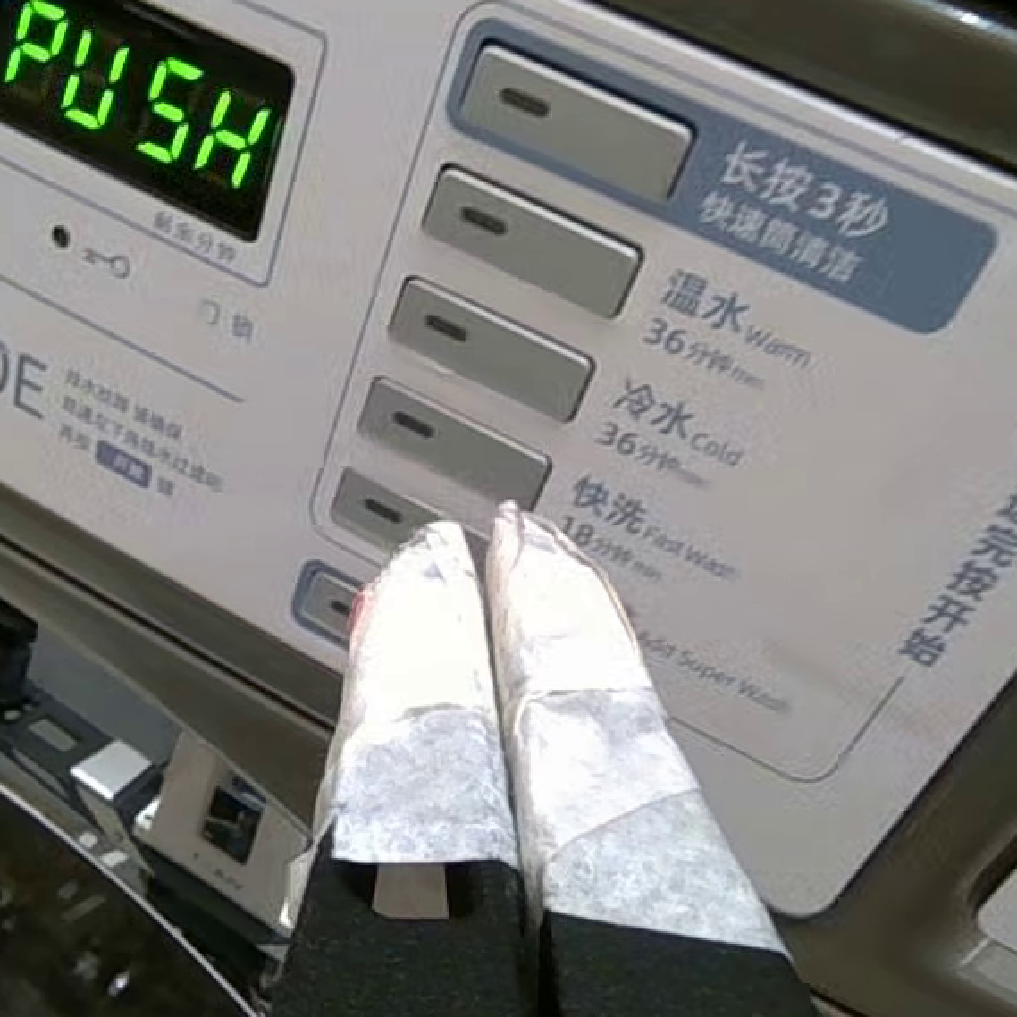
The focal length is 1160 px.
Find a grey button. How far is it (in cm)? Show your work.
Pixel: (567, 120)
Edge pixels: (471, 79), (679, 168)
Size in pixels = √((679 - 471)² + (168 - 79)²) = 226 px
True size ≈ 2.9 cm
Depth = focal length × true size / size in pixels = 1160 × 2.9 / 226 = 14.9 cm
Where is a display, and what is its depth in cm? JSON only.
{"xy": [18, 36], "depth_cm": 17.4}
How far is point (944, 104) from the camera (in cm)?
12.9
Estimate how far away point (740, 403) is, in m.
0.15
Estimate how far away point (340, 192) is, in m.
0.16
